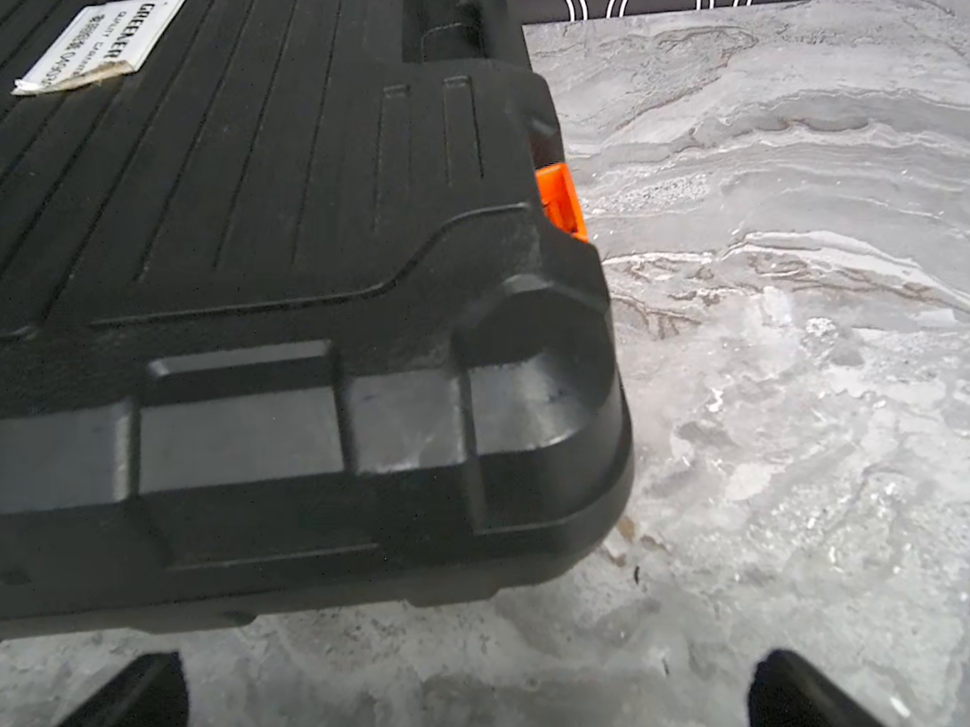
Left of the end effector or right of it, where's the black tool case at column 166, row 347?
Left.
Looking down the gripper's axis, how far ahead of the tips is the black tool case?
4.0cm.
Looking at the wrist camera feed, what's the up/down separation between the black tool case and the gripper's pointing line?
Up: 3.7cm.
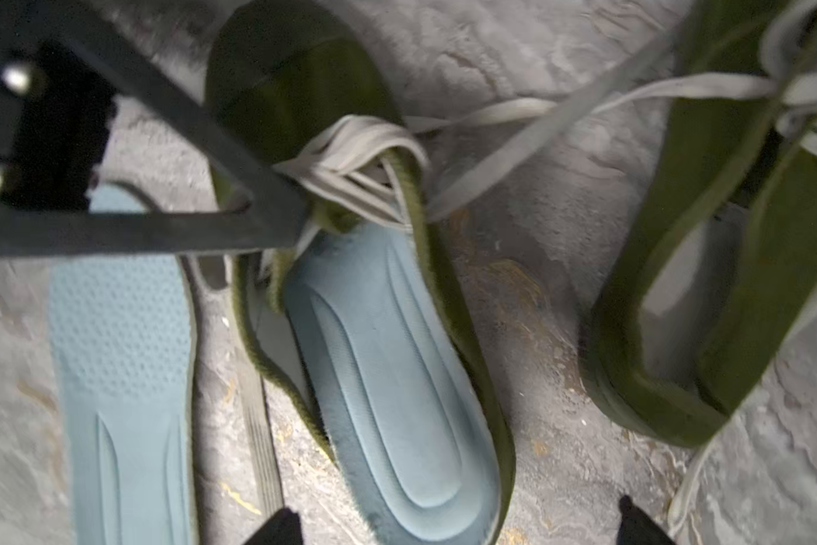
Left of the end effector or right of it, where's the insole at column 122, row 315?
Left.
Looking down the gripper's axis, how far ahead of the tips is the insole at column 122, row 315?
13.4cm.
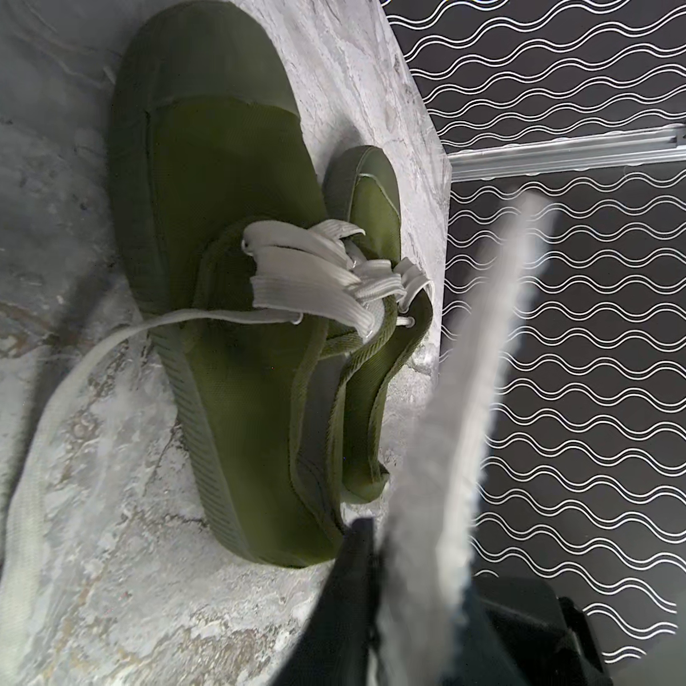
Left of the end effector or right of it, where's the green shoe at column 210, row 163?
Left.
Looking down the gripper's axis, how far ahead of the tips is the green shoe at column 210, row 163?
11.0cm.
